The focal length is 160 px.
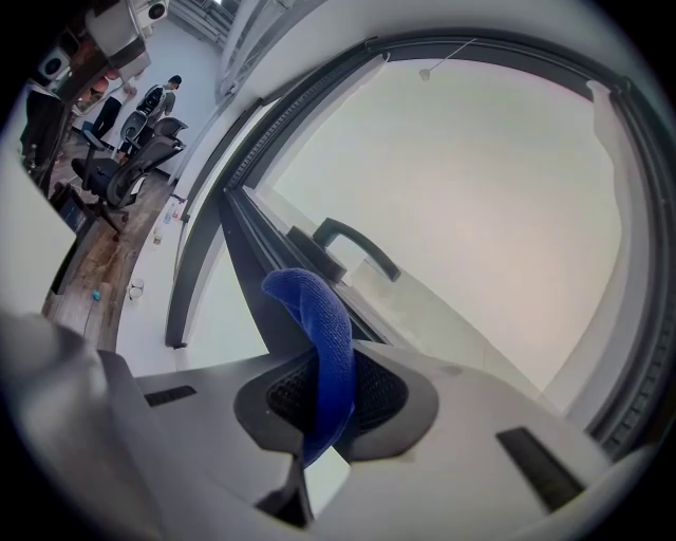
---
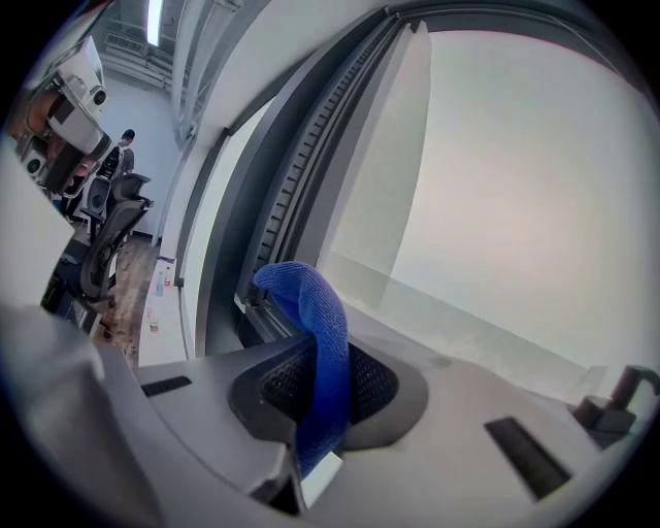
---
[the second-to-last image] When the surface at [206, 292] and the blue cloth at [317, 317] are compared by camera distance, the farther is the surface at [206, 292].
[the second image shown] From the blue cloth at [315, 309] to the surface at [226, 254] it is 12.7 cm.
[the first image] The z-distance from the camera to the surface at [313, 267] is 18.9 cm.
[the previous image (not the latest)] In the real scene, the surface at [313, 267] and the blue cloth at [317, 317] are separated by 10.3 cm, point to point.
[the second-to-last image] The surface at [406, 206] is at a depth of 19.4 cm.
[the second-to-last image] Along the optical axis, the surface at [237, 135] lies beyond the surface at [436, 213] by 116.7 cm.
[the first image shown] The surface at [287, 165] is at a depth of 39.0 cm.
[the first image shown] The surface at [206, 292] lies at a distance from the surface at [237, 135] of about 193.7 cm.
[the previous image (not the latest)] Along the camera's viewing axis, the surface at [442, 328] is 14.2 cm out.
